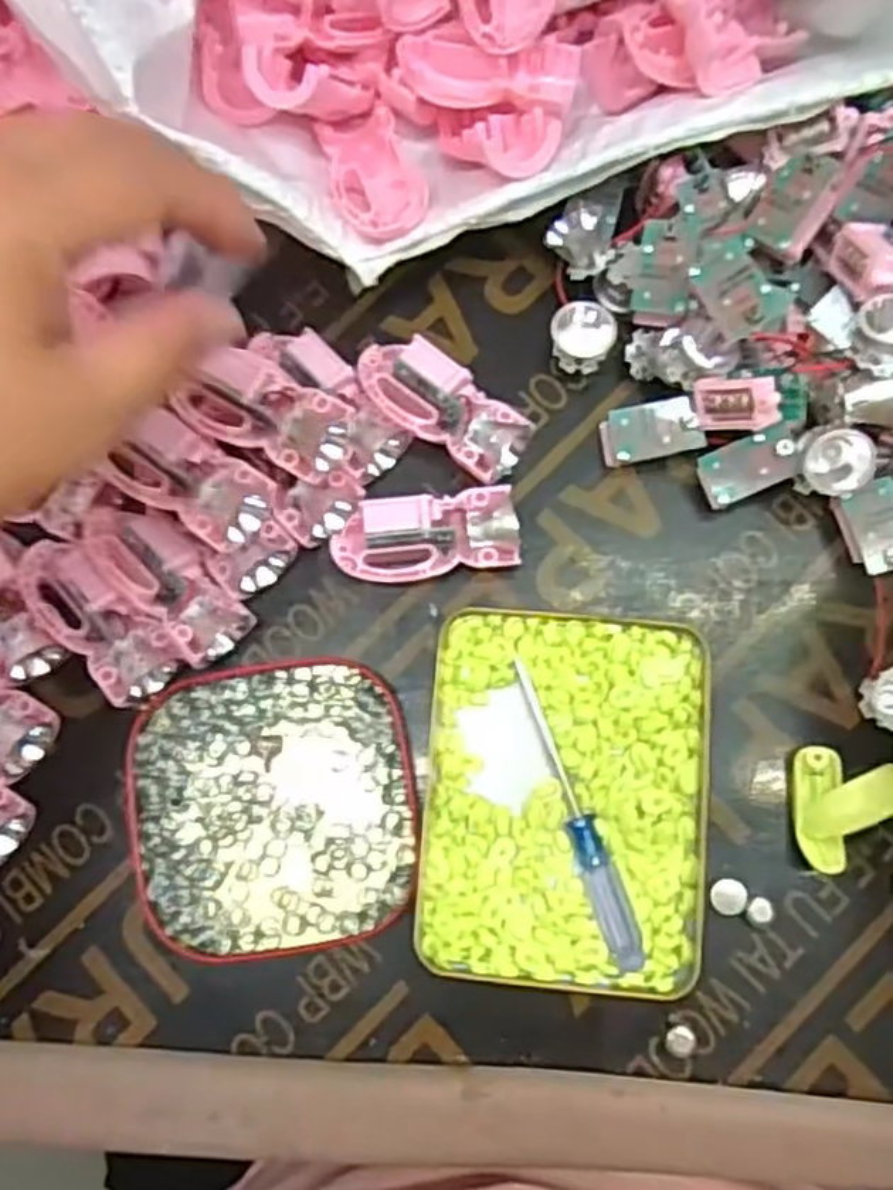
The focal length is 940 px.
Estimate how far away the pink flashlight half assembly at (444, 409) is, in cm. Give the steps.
Endpoints: (364, 350), (518, 463)
Real span ≈ 7.2 cm
Apparent span = √((518 − 364)² + (463 − 350)²) = 191 px
Distance = focal length × real span / apparent span = 940 × 7.2 / 191 = 35.4 cm
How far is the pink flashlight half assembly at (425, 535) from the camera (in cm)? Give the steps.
Endpoints: (328, 547), (519, 527)
Real span ≈ 7.1 cm
Apparent span = √((519 − 328)² + (547 − 527)²) = 192 px
Distance = focal length × real span / apparent span = 940 × 7.1 / 192 = 34.8 cm
